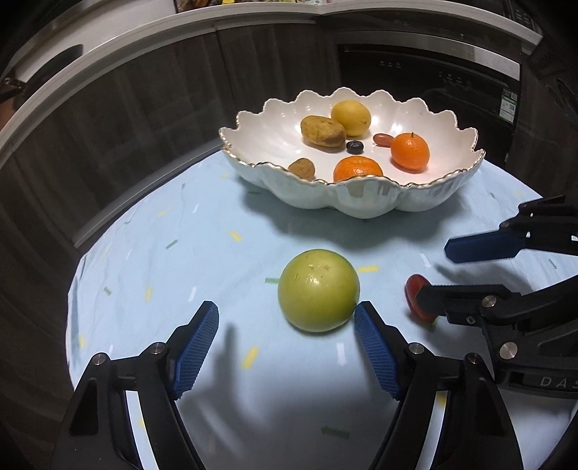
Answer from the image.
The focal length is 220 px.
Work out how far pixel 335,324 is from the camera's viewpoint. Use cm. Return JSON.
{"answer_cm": 11.2}
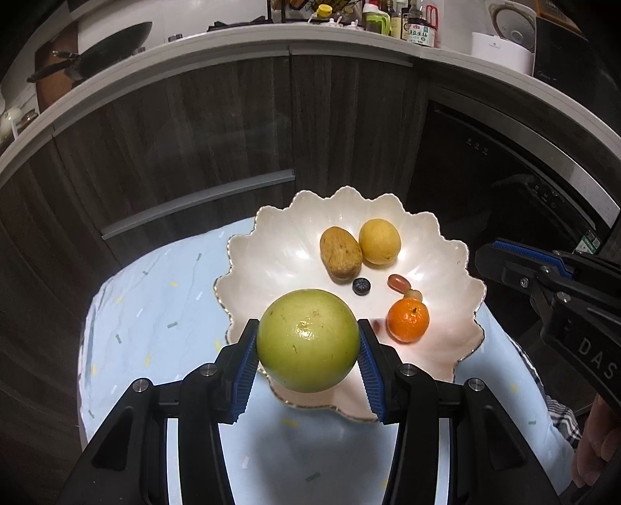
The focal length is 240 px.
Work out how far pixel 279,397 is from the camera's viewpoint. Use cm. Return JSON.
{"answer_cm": 15.0}
